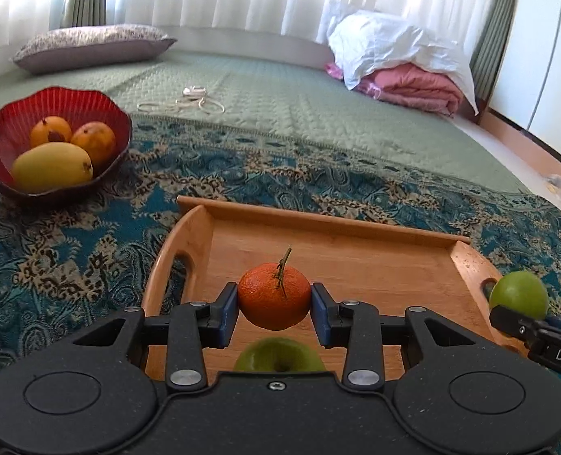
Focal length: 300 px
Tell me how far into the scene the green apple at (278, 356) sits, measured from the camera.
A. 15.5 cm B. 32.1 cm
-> A. 15.5 cm
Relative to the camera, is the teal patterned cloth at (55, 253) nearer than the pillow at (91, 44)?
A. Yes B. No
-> A. Yes
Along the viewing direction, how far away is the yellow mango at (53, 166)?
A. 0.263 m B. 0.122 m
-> A. 0.263 m
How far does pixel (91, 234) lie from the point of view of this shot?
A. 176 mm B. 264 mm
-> B. 264 mm
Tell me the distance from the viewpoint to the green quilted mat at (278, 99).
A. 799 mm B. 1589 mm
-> A. 799 mm
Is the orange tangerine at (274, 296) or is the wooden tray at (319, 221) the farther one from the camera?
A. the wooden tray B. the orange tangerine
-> A. the wooden tray
